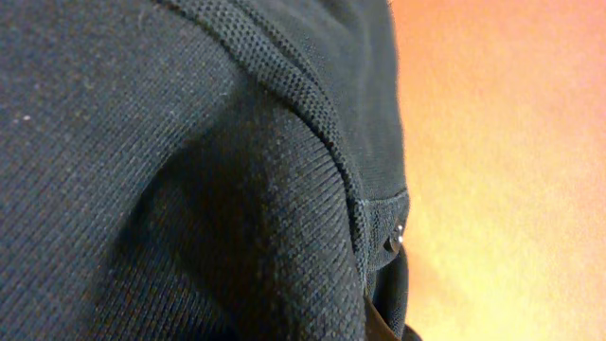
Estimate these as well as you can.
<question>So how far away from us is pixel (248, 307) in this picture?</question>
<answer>That's 0.059 m.</answer>
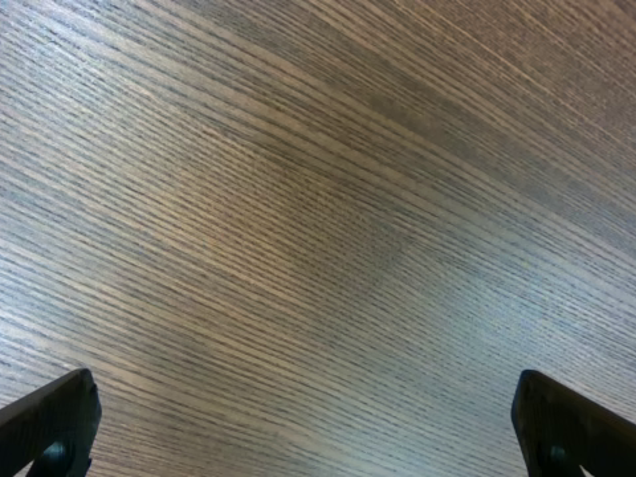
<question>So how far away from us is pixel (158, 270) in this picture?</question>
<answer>That's 0.141 m.</answer>
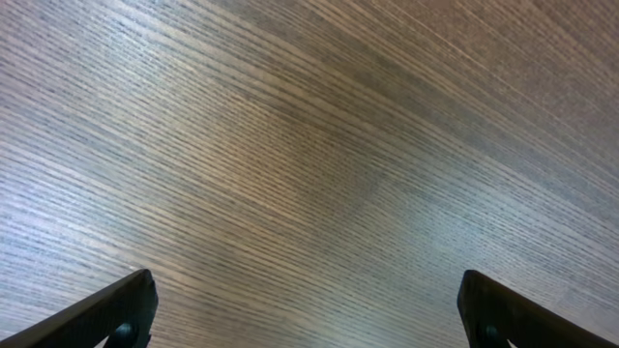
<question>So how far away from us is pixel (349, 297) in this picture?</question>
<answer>That's 0.174 m.</answer>
